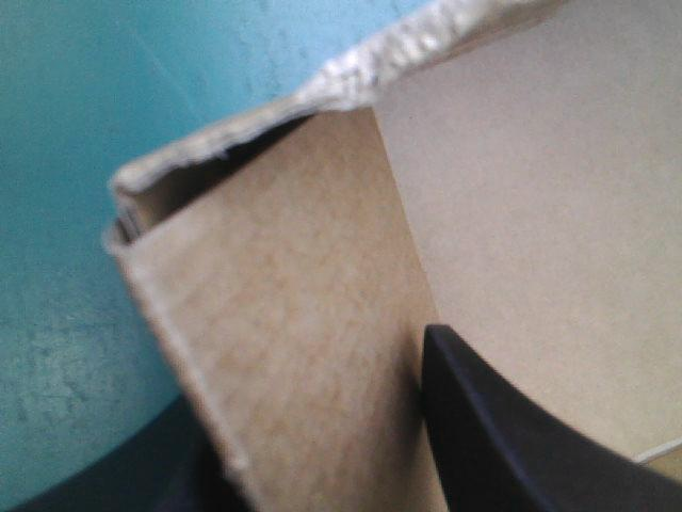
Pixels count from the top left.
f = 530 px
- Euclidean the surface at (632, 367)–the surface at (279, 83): 18.4 cm
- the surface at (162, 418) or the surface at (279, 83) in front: The surface at (162, 418)
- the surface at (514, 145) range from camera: 21.1 cm
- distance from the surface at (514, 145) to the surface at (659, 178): 6.2 cm
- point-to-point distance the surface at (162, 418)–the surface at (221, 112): 14.6 cm
